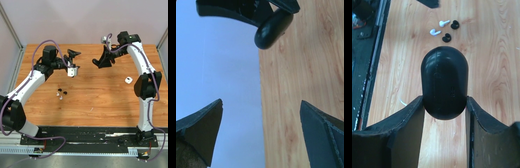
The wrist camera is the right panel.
[request] 0.9 inches wide hole, the black charging case at 444,82 pass or not
(A) Yes
(B) No
[reply] (B)
[request] How far is the black charging case at 444,82 to the white earbuds at 435,33?
(A) 4 inches
(B) 14 inches
(C) 9 inches
(D) 6 inches
[reply] (B)
[request] depth from camera for the black charging case at 444,82
(A) 8 inches
(B) 5 inches
(C) 3 inches
[reply] (B)
